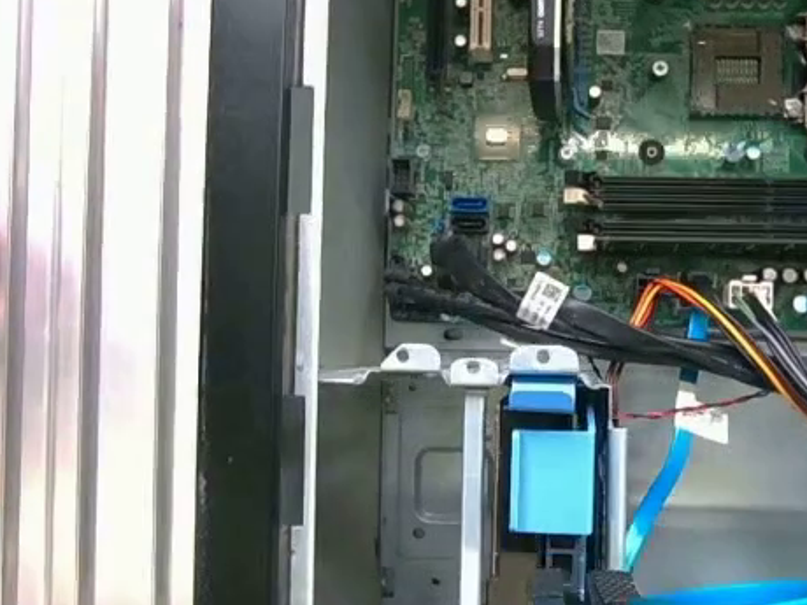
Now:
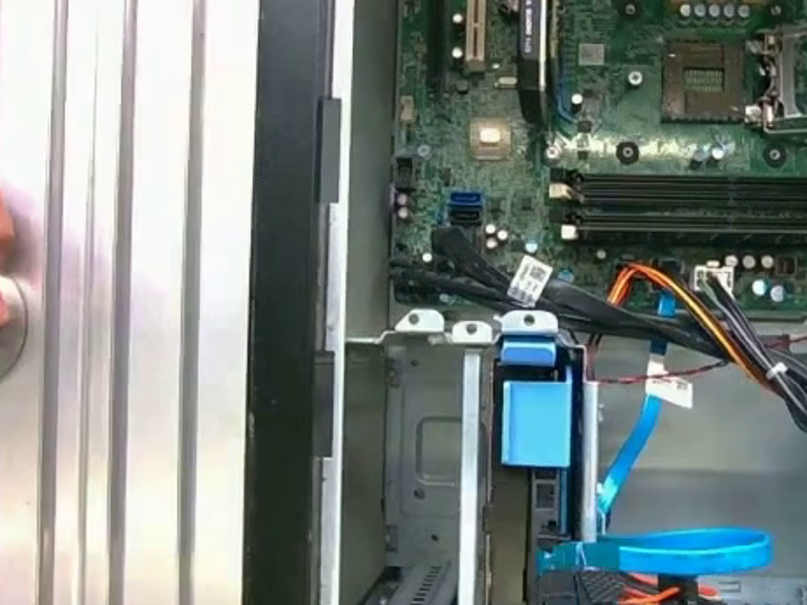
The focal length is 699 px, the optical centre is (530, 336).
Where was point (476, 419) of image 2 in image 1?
[479, 472]
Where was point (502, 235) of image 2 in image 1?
[511, 246]
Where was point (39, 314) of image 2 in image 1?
[1, 333]
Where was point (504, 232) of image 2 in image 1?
[513, 242]
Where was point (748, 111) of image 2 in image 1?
[787, 105]
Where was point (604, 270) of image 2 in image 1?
[625, 285]
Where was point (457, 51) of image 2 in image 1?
[460, 39]
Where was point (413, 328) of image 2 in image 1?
[402, 366]
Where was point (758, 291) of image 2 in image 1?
[800, 309]
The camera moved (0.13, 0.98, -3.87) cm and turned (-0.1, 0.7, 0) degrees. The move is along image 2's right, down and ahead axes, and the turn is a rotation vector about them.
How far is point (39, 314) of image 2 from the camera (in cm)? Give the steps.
In image 1: (1, 333)
Lens distortion: too large to triangulate
Estimated depth ≈ 38.6 cm
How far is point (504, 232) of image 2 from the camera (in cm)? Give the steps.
In image 1: (513, 242)
Lens distortion: small
Corrected for the turn = (513, 242) rotated by (0.1, -0.7, 0) degrees = (504, 241)
Shift in y = 241 − 232 = 9 px, too small to triangulate
Estimated depth ≈ 35.2 cm
